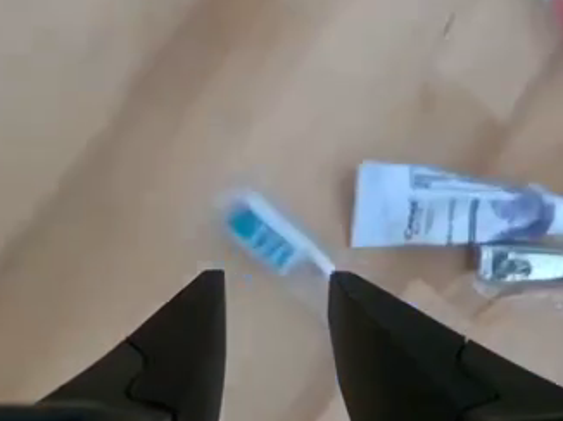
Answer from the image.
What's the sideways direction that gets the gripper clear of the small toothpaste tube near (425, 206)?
Left
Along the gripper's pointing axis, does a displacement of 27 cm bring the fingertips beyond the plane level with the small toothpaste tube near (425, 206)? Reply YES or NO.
YES
